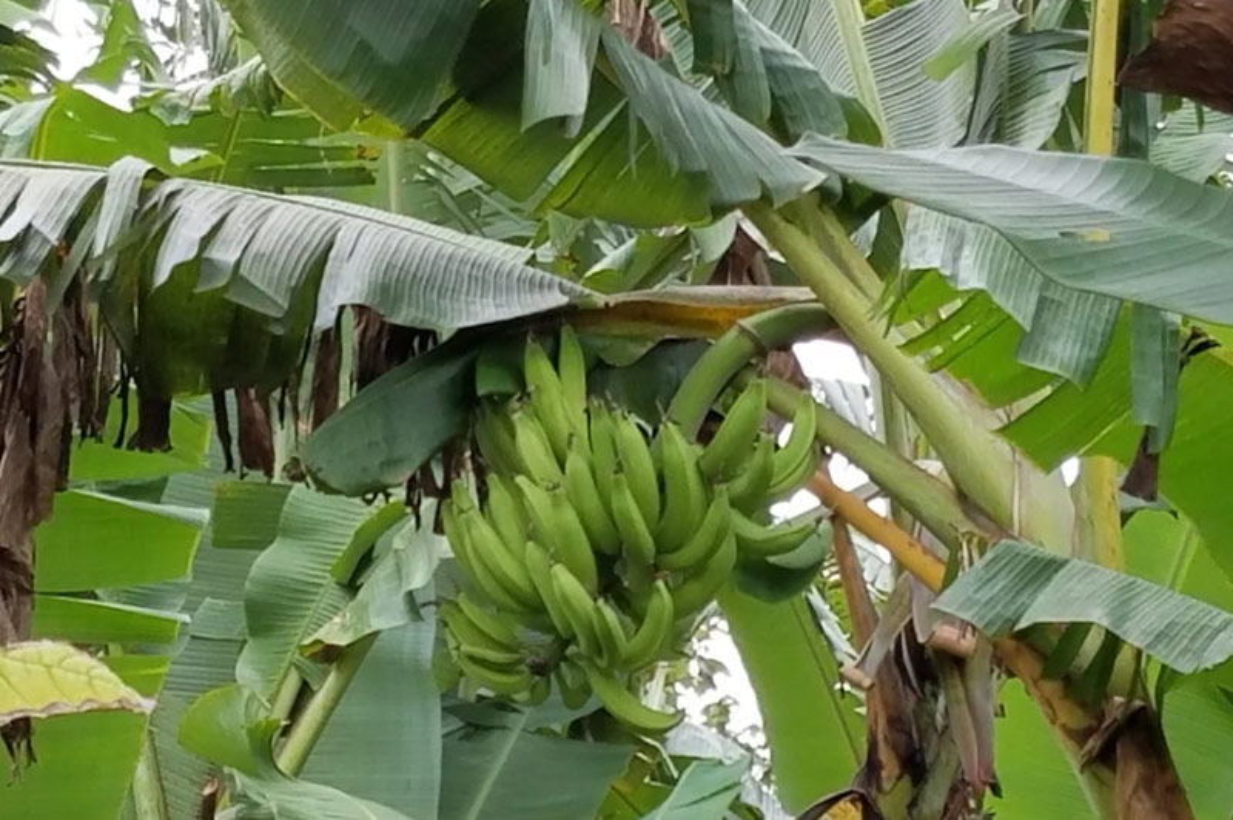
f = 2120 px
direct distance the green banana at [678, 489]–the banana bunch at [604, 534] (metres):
0.12
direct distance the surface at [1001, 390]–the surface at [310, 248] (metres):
0.99
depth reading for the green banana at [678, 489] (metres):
2.83
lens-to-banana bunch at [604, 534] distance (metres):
2.81
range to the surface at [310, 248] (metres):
2.85
